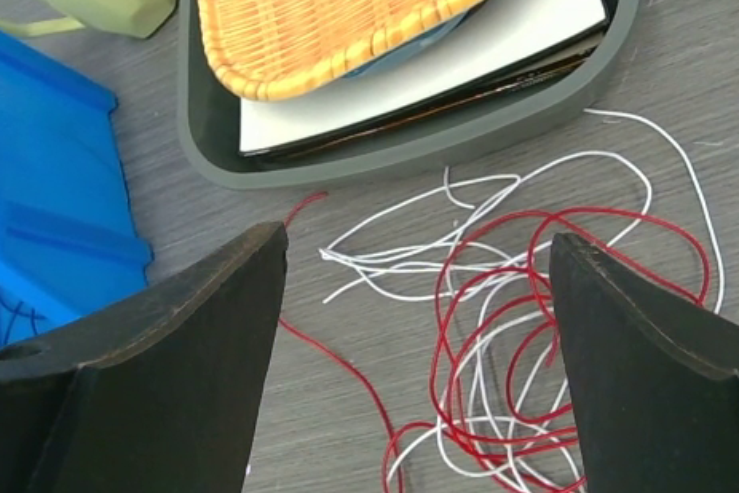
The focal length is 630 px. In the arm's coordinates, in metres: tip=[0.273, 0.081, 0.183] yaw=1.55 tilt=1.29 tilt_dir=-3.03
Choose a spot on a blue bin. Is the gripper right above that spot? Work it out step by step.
Blue bin: pixel (29, 244)
Going straight down, the gripper lands at: (569, 335)
Offset right in the image ≈ -0.257 m
Offset up in the image ≈ 0.047 m
Image right, in the arm's axes = (cos(yaw), sin(yaw)) = (cos(1.55), sin(1.55)) = (0.021, 1.000)
Image up, in the arm's axes = (-sin(yaw), cos(yaw)) = (-1.000, 0.021)
Move = offset right × image right + offset up × image up = -0.257 × (0.021, 1.000) + 0.047 × (-1.000, 0.021) = (-0.052, -0.256) m
New position = tip + move = (0.273, 0.081) + (-0.052, -0.256) = (0.221, -0.175) m
Length of the move = √((-0.052)² + (-0.256)²) = 0.261 m
Lined up (within 0.02 m)? 0.261 ≥ 0.02, so no
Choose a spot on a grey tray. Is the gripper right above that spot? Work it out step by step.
Grey tray: pixel (450, 138)
Going straight down, the gripper lands at: (569, 335)
Offset right in the image ≈ -0.032 m
Offset up in the image ≈ 0.078 m
Image right, in the arm's axes = (cos(yaw), sin(yaw)) = (cos(1.55), sin(1.55)) = (0.021, 1.000)
Image up, in the arm's axes = (-sin(yaw), cos(yaw)) = (-1.000, 0.021)
Move = offset right × image right + offset up × image up = -0.032 × (0.021, 1.000) + 0.078 × (-1.000, 0.021) = (-0.079, -0.030) m
New position = tip + move = (0.273, 0.081) + (-0.079, -0.030) = (0.194, 0.051) m
Length of the move = √((-0.079)² + (-0.030)²) = 0.085 m
Lined up (within 0.02 m)? 0.085 ≥ 0.02, so no
